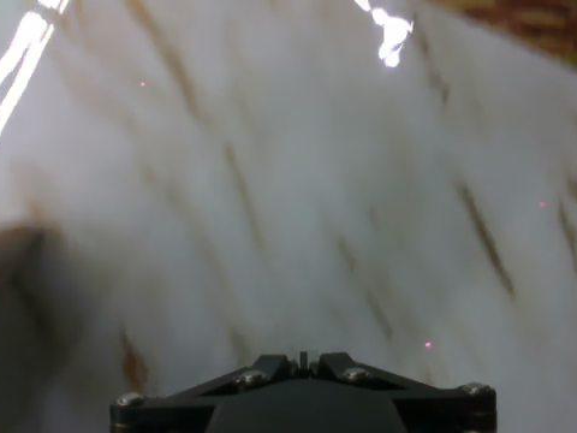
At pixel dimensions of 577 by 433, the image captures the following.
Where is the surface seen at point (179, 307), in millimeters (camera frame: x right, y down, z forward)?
(-82, 68, 414)

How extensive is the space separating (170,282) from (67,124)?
14.4cm

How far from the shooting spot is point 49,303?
0.425 meters

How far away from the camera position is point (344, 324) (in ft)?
1.312

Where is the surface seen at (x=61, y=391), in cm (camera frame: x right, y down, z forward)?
(-17.1, 13.2, 42.2)

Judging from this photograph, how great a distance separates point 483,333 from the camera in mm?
389

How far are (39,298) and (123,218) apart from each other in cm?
8.9

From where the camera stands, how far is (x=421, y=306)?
0.394 meters

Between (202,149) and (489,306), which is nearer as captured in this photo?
(489,306)

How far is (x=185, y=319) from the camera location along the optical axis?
0.413m

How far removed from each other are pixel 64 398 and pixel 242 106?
0.848ft

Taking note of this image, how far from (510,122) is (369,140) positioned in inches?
4.06

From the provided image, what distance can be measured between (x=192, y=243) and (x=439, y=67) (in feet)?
0.740

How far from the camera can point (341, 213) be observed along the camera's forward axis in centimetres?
40.2

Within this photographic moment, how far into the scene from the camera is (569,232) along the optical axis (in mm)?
385

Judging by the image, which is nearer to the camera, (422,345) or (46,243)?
(422,345)

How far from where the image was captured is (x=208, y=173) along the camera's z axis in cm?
41.3

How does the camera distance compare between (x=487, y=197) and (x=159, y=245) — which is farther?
(x=159, y=245)

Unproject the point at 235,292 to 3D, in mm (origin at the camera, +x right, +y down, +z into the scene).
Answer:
(-40, 57, 409)

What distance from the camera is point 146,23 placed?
421 millimetres

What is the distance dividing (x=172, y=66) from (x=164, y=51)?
0.014 m
